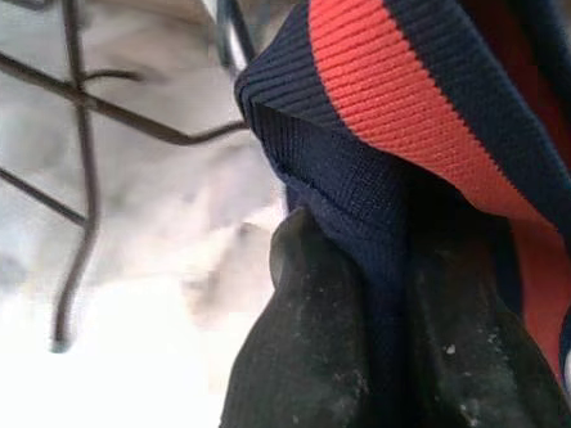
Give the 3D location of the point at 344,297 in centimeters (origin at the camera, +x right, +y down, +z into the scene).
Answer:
(0.7, 1.1, 6.4)

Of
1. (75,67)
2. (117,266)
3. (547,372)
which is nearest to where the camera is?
(547,372)

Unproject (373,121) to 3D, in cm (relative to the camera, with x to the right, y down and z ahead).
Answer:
(1.1, -1.1, 6.2)

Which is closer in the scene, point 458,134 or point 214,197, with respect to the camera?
point 458,134

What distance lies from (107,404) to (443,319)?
0.932 meters

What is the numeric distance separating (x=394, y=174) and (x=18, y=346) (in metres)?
1.081

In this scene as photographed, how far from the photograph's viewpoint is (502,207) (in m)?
0.070

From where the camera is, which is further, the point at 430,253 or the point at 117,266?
the point at 117,266

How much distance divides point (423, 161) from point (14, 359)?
1081 millimetres

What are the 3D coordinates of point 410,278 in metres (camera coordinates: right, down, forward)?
(0.017, 0.009, 0.069)

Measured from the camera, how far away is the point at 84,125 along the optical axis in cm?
87.4

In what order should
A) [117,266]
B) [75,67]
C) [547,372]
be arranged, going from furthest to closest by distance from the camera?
[117,266], [75,67], [547,372]

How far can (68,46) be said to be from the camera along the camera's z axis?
2.726 ft

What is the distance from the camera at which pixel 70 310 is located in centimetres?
100.9

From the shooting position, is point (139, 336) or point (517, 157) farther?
point (139, 336)

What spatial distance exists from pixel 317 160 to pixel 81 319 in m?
1.015

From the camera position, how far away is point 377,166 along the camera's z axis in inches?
2.71

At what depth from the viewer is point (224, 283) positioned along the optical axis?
952 mm

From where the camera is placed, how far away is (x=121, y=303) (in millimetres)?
986

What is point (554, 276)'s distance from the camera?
8.5cm

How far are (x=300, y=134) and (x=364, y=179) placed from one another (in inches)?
0.46

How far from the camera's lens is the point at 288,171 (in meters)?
0.080
